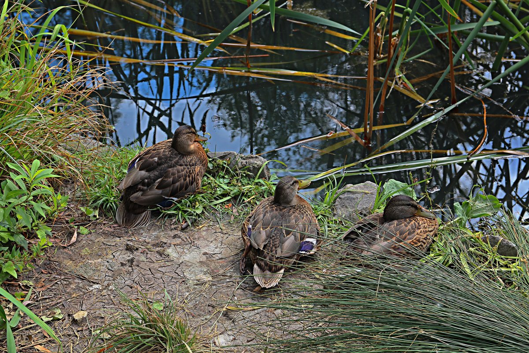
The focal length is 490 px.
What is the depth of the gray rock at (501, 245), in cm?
366.8
